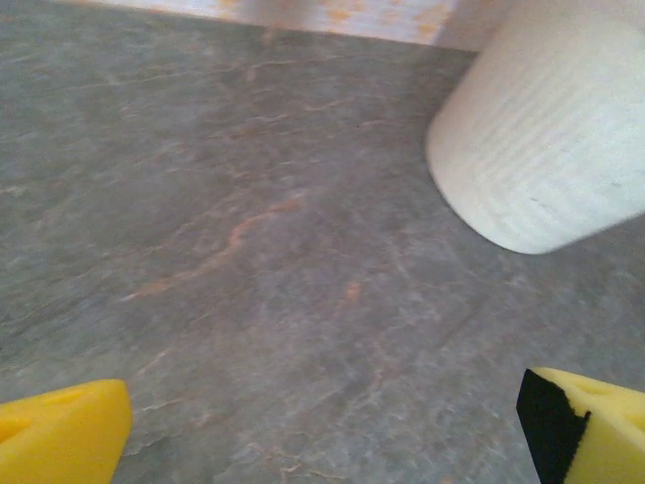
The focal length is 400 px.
Tell me the distance between the camera and the spot at pixel <237, 454>.
26.7 cm

Tell me the distance between the camera and the spot at pixel <600, 88>.
28.6 cm

Tell me the distance between the camera and the spot at pixel <518, 343>.
39.4 cm

Tell me the distance between the camera and the spot at pixel <85, 441>.
8.1 cm

